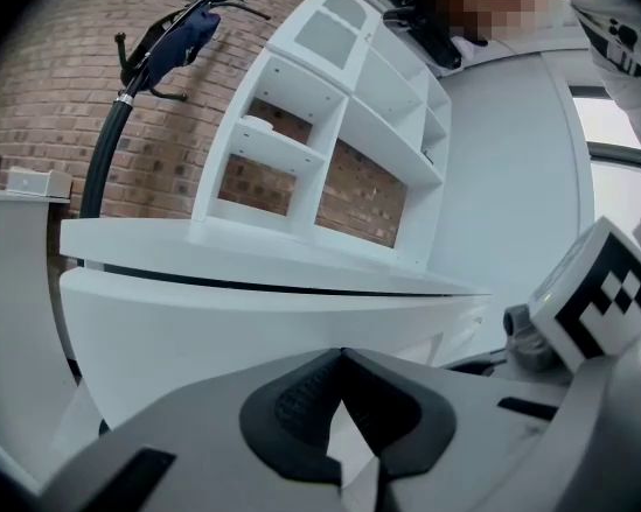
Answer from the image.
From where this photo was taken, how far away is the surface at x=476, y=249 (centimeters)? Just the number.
89.2
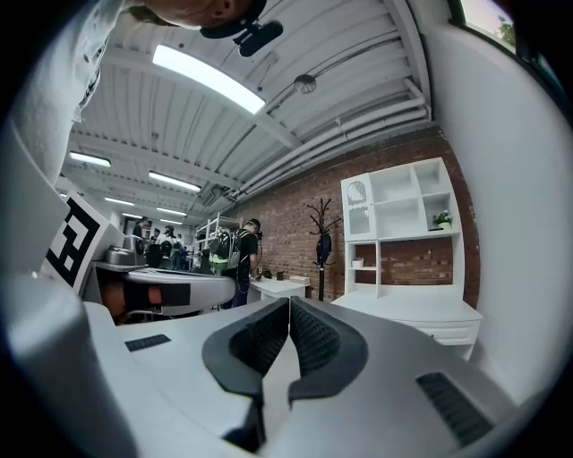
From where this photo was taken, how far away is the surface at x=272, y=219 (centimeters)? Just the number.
261.2
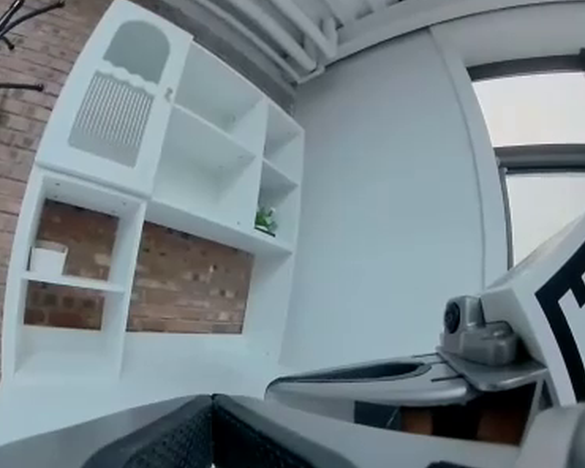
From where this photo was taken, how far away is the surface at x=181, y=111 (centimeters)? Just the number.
69.6
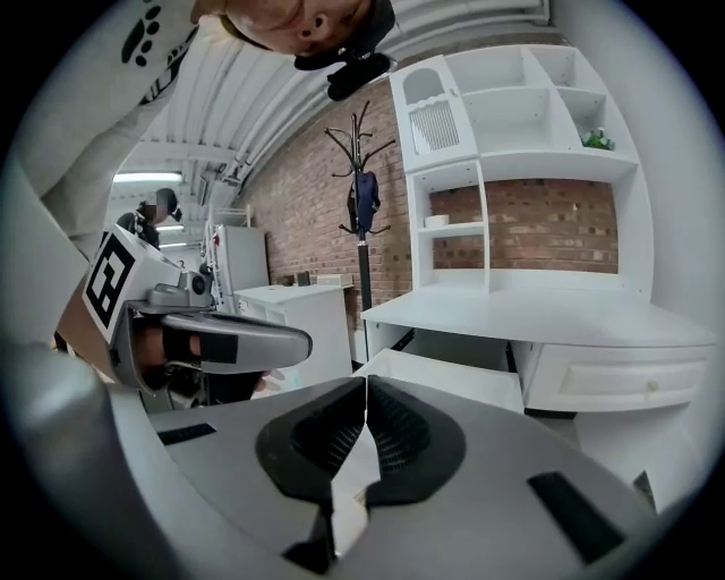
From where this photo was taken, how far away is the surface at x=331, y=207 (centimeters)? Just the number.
135.6
